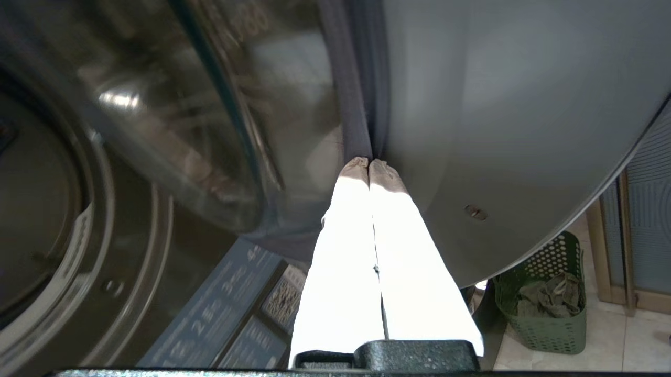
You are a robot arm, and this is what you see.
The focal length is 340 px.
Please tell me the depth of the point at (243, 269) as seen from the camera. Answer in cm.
56 centimeters
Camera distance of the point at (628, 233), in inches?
41 inches
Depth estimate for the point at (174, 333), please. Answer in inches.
18 inches
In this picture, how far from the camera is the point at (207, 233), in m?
0.52 meters
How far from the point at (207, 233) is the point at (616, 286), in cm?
141 centimeters
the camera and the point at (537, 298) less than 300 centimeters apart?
yes
